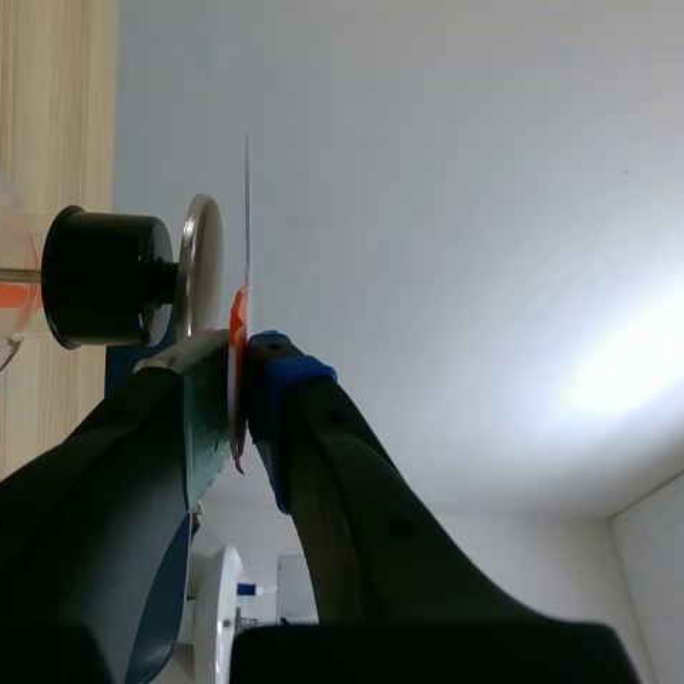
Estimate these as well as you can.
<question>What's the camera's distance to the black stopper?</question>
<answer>About 13.9 cm.</answer>
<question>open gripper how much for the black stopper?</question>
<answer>About 3.3 cm.</answer>
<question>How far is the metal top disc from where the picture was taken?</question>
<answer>About 13.7 cm.</answer>
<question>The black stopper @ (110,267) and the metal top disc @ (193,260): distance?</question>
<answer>About 2.1 cm.</answer>
